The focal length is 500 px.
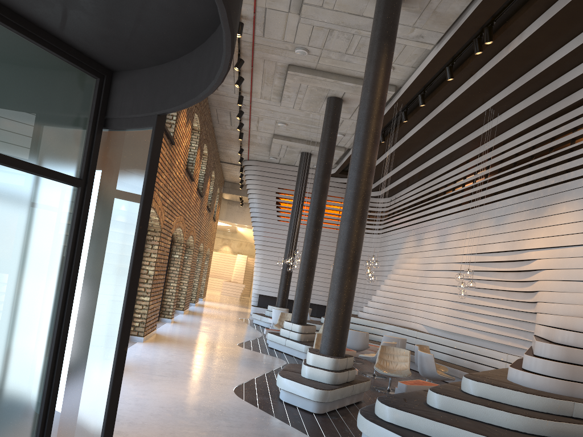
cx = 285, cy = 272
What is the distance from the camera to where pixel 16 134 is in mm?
2522

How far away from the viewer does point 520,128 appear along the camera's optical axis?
9.71 meters

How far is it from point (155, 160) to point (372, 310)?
41.0 feet

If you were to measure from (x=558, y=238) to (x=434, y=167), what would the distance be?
6.38 metres

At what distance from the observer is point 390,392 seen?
29.0 ft

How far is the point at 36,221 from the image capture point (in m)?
2.69

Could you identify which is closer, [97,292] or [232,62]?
[97,292]

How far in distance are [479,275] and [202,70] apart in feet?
31.5

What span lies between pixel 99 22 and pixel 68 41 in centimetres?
39

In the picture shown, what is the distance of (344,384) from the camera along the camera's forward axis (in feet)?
23.2

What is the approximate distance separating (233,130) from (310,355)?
10.9 m

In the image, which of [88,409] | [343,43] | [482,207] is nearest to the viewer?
[88,409]

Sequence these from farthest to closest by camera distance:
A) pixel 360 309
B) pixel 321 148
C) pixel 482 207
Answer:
pixel 360 309 > pixel 321 148 > pixel 482 207

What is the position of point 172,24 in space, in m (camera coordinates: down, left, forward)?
(-1.11, 0.51, 2.25)

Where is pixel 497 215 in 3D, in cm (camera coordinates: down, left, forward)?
(-115, -425, 1006)

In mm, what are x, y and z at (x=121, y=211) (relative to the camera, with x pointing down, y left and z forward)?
(-350, 943, 2883)

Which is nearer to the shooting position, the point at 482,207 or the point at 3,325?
the point at 3,325

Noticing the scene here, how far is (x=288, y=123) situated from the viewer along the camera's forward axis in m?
14.5

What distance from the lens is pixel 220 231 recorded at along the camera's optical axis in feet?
133

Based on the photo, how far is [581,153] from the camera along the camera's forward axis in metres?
7.76

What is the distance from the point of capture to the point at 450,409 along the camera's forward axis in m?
5.31

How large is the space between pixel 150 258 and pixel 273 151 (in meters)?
8.88

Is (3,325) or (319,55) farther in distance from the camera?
(319,55)
